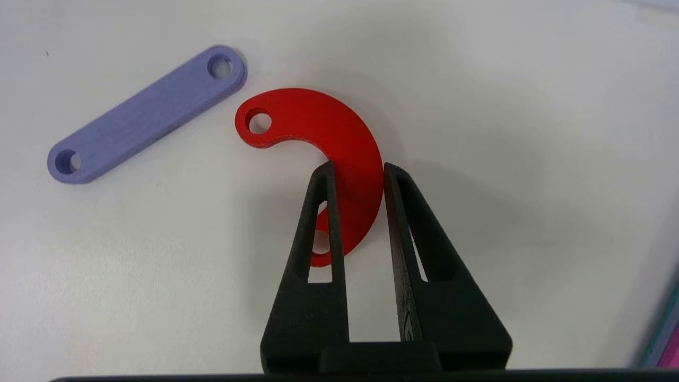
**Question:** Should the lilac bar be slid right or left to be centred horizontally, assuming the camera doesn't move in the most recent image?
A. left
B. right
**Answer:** B.

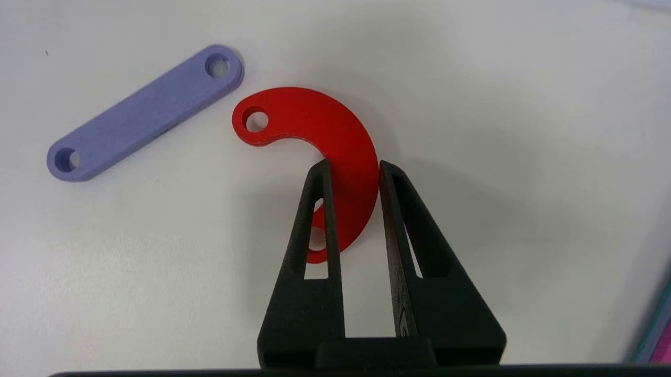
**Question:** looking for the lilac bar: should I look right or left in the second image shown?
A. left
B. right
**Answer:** A.

